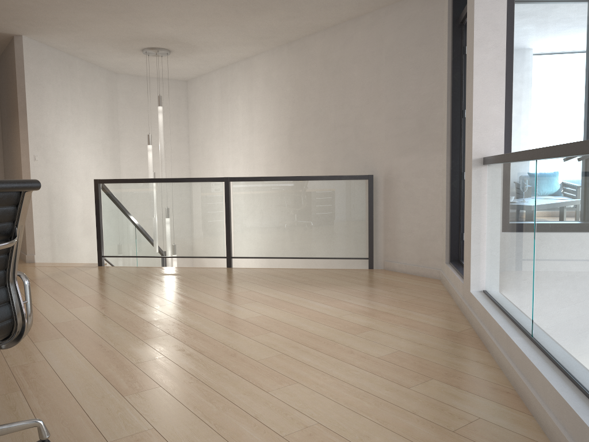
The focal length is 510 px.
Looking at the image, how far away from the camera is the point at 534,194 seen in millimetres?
2394

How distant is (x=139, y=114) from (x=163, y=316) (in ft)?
18.4

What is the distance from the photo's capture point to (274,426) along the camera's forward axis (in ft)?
6.66

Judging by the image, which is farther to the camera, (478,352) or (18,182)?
(478,352)

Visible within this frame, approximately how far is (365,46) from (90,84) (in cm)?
425

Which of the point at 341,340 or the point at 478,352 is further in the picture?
the point at 341,340

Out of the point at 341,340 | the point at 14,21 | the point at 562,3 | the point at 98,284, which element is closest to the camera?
the point at 341,340

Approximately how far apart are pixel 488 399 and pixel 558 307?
1.67 feet

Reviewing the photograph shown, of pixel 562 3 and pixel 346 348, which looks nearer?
pixel 346 348

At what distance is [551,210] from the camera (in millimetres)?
2168

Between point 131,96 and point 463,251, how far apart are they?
615 centimetres

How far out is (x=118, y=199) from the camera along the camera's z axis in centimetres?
581

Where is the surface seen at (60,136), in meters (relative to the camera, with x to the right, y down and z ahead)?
(-3.09, -1.11, 6.72)

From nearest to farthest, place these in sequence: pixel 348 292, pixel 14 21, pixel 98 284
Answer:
1. pixel 348 292
2. pixel 98 284
3. pixel 14 21

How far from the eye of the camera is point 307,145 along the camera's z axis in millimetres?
6339

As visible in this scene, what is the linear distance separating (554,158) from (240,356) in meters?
1.85

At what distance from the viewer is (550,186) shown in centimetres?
218

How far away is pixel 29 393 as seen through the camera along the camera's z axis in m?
2.38

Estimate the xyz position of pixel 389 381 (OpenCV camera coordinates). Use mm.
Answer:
(455, 773, 2452)

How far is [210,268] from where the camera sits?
5634 millimetres

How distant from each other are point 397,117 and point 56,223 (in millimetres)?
4524

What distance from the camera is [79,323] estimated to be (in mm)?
3547

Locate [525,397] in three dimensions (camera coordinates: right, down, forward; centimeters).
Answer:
(99, 76, 218)
